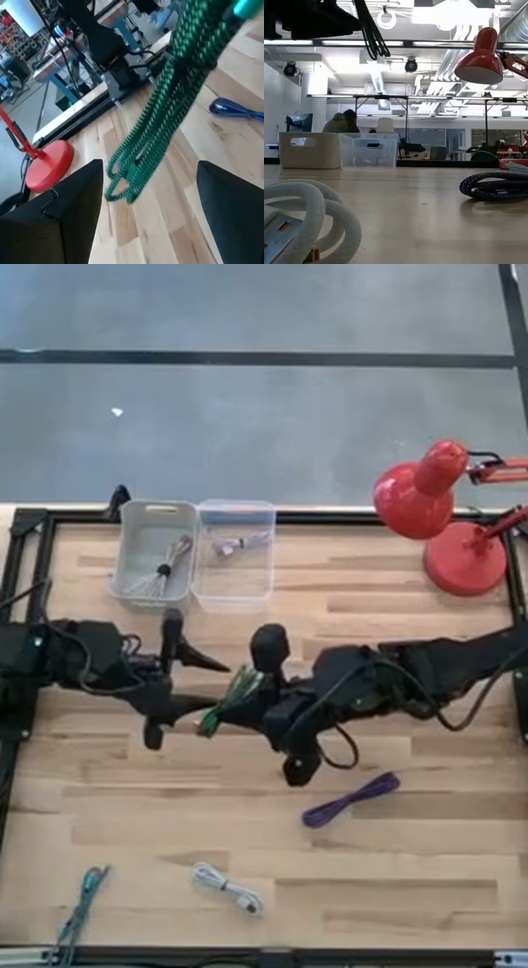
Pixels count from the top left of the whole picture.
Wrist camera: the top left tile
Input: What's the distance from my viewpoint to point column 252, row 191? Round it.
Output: 3 inches
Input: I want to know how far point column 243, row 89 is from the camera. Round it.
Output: 17 inches
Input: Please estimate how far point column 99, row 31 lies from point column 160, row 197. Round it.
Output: 15 inches
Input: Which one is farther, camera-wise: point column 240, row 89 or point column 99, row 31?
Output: point column 99, row 31
